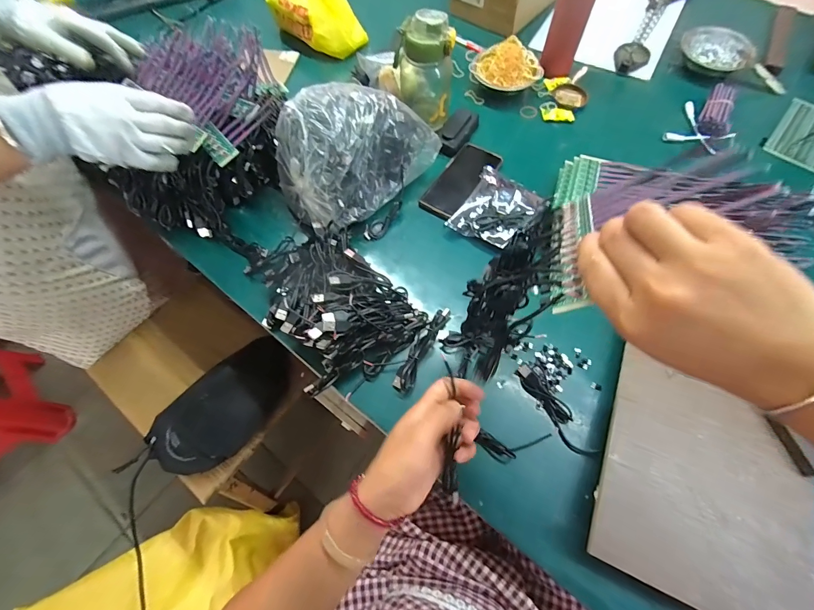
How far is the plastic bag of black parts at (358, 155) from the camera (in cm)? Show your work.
Opposite edges: (275, 152), (439, 152)
True size: about 24.6 cm
Size in pixels = 439 - 275 = 164 px
Focal length: about 350 px
Depth = focal length * true size / size in pixels = 350 * 24.6 / 164 = 52.5 cm
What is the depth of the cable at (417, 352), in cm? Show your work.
Opposite edges: (441, 310), (398, 392)
True size: about 12.1 cm
Size in pixels = sqrt((441 - 398)^2 + (392 - 310)^2) = 93 px
Depth = focal length * true size / size in pixels = 350 * 12.1 / 93 = 45.5 cm
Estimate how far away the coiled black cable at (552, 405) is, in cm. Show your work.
Opposite edges: (521, 365), (589, 457)
True size: about 14.0 cm
Size in pixels = sqrt((589 - 521)^2 + (457 - 365)^2) = 114 px
Depth = focal length * true size / size in pixels = 350 * 14.0 / 114 = 43.0 cm
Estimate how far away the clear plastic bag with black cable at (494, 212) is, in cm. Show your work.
Opposite edges: (511, 179), (470, 237)
True size: about 11.1 cm
Size in pixels = sqrt((511 - 470)^2 + (237 - 179)^2) = 71 px
Depth = focal length * true size / size in pixels = 350 * 11.1 / 71 = 54.7 cm
